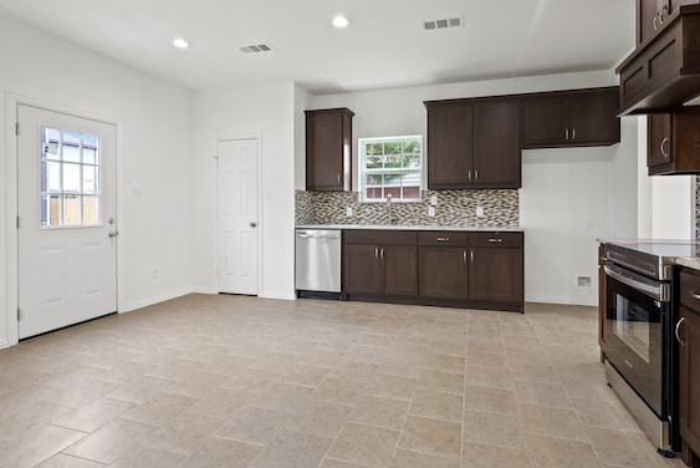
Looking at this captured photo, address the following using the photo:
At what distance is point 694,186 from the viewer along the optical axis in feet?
8.64

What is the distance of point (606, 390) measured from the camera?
7.87 feet

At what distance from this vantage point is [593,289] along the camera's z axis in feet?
14.6

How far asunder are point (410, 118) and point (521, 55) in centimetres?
156

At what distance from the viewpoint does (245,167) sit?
16.9ft

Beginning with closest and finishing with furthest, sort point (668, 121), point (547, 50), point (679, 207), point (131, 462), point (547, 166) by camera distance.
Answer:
point (131, 462), point (668, 121), point (679, 207), point (547, 50), point (547, 166)

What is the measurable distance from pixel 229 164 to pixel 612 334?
4.68m

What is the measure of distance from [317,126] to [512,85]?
2.57 m

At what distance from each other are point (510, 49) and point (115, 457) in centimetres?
447

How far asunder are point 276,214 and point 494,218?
2.83 metres

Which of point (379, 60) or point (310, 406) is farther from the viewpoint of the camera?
point (379, 60)

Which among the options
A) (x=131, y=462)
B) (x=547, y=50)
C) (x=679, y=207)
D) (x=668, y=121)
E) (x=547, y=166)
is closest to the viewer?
(x=131, y=462)

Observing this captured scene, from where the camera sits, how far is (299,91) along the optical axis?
198 inches

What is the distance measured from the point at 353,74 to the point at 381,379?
3.55 metres

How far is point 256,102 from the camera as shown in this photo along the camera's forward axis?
199 inches

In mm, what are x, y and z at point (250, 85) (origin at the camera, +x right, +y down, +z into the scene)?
(-1320, -1988, 5035)

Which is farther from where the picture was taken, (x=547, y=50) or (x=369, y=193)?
(x=369, y=193)

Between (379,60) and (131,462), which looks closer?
(131,462)

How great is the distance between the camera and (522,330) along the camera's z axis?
11.8 ft

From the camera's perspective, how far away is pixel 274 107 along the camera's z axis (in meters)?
4.97

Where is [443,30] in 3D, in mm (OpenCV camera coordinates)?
(867, -1888, 3396)

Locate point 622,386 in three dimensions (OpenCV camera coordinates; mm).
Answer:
(1642, 916, 2215)

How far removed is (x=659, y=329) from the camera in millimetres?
1781
